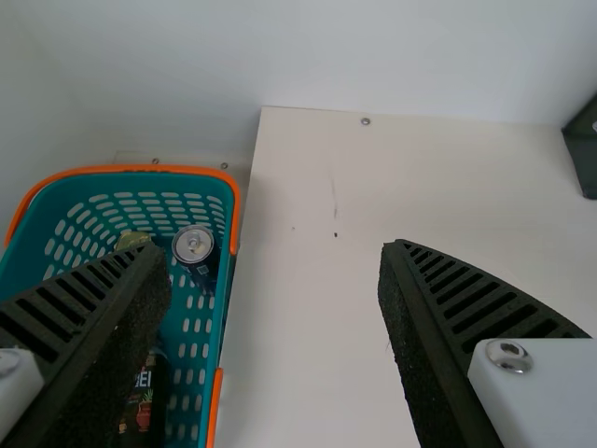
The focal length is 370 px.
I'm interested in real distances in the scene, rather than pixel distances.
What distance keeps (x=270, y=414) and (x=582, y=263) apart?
1.435 ft

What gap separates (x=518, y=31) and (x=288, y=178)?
346 mm

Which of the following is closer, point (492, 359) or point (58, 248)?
point (492, 359)

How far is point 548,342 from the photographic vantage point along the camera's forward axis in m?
0.068

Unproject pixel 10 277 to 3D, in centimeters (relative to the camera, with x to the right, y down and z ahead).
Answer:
(-32.7, 6.7, 40.9)

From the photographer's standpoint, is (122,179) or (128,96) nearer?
(122,179)

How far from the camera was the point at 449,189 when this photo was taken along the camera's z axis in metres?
0.522

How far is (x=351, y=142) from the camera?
559mm

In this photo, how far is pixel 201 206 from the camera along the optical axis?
0.542 m

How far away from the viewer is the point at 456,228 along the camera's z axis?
19.42 inches

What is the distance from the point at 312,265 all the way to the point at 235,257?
0.322ft

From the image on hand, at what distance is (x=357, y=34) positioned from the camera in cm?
46.8

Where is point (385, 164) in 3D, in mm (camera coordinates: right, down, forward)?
(130, -80, 540)

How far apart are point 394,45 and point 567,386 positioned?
49.8 cm

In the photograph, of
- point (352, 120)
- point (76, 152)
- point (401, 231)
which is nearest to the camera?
point (401, 231)

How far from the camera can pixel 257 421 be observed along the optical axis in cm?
38.9

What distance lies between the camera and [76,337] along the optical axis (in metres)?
0.076

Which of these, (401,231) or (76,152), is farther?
(76,152)

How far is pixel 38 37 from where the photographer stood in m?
0.512

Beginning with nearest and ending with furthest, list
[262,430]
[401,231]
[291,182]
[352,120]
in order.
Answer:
[262,430] < [401,231] < [291,182] < [352,120]

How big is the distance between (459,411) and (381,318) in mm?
392

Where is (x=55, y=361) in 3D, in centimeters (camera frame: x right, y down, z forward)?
(-4.8, 2.8, 7.1)

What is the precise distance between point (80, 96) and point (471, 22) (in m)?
0.599
